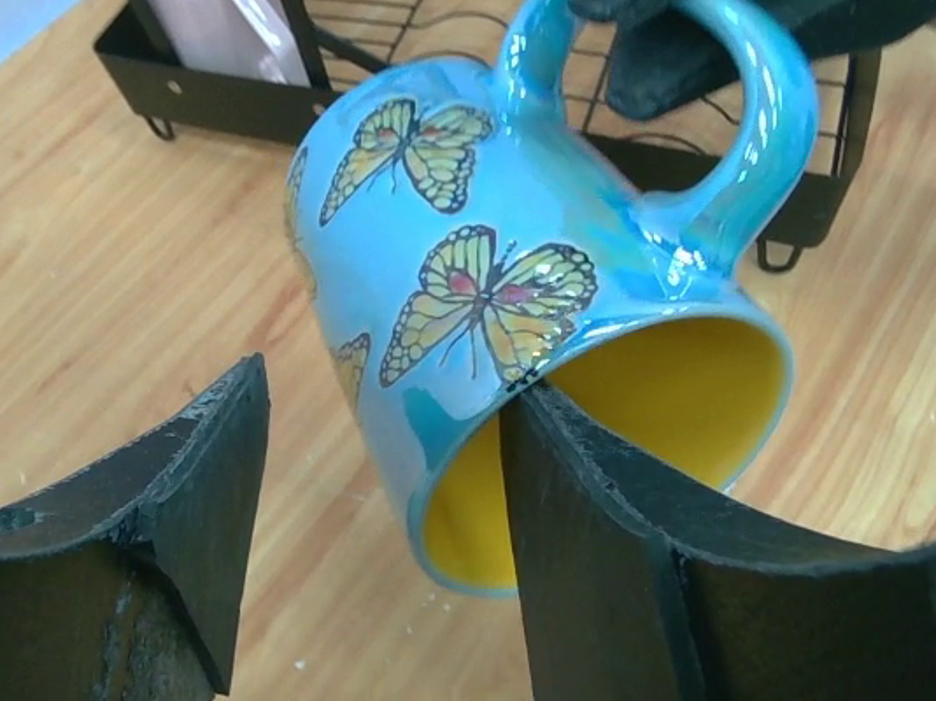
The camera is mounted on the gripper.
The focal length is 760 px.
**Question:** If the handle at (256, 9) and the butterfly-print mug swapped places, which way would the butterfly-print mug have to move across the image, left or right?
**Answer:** left

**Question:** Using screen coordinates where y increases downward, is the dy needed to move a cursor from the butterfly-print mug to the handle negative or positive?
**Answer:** negative

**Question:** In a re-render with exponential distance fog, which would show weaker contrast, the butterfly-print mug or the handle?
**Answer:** the handle

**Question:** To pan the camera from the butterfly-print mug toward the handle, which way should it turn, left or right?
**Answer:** left

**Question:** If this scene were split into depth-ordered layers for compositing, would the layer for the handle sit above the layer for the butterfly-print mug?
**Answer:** no

